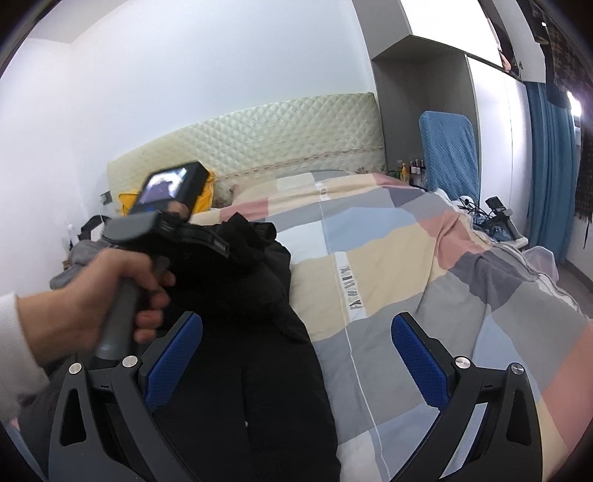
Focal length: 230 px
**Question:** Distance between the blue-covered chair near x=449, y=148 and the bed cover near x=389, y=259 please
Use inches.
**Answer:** 30.6

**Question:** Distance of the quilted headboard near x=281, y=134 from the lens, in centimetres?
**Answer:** 111.8

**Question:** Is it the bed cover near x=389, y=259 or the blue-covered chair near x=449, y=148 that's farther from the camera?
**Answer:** blue-covered chair

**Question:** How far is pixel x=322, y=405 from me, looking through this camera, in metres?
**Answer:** 0.190

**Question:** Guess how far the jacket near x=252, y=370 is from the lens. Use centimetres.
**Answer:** 24.0

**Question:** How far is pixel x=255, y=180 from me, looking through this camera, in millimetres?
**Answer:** 1136

